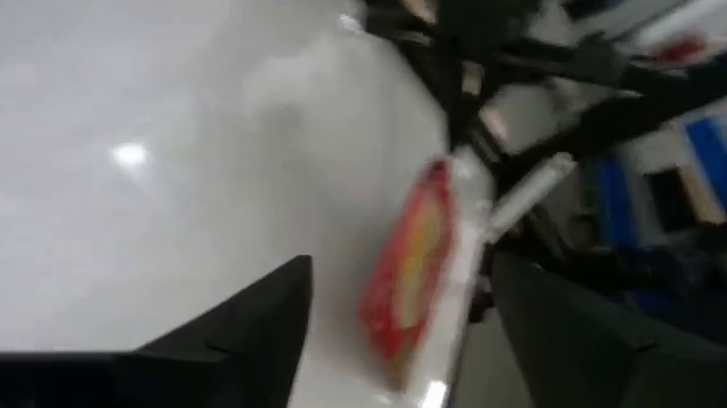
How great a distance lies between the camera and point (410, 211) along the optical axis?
282mm

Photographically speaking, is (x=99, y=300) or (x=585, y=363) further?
(x=99, y=300)

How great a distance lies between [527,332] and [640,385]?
3.1 cm

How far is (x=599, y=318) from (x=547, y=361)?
1.7cm

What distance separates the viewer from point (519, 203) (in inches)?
19.52

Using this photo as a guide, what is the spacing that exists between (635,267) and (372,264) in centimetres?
46.5

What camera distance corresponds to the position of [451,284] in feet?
1.289

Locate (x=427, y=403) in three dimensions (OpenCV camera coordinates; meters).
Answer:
(0.051, 0.159, 0.309)

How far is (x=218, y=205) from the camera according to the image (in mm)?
248

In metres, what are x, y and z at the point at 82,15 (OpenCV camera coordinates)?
(-0.166, -0.111, 0.233)

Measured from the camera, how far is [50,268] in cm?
17.9

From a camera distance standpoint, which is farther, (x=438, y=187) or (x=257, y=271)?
(x=438, y=187)

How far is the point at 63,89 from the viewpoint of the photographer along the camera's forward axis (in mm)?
211

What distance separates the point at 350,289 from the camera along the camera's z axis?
299 millimetres

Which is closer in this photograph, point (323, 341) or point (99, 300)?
point (99, 300)

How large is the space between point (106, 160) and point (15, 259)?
64 millimetres

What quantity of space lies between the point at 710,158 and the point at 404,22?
9.915 feet

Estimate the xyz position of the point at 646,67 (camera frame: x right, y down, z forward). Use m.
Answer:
(0.294, -0.142, 0.404)

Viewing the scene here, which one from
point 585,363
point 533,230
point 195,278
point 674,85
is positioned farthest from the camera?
point 533,230

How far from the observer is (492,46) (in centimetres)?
27.3

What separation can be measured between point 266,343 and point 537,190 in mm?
489

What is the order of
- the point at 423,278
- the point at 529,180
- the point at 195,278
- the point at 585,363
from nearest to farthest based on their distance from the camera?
the point at 585,363
the point at 195,278
the point at 423,278
the point at 529,180

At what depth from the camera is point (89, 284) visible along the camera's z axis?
0.612ft
